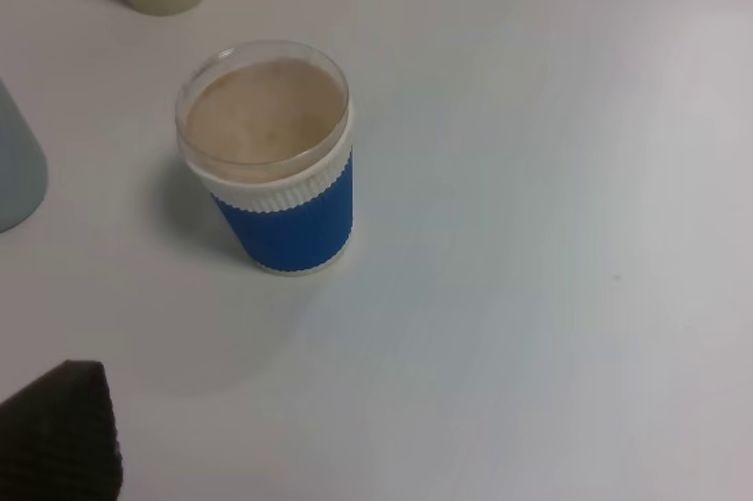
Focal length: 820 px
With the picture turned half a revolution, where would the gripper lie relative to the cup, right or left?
left
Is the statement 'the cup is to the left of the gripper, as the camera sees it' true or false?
true
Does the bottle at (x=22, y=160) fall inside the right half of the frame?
no
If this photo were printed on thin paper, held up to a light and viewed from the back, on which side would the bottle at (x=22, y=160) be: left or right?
right
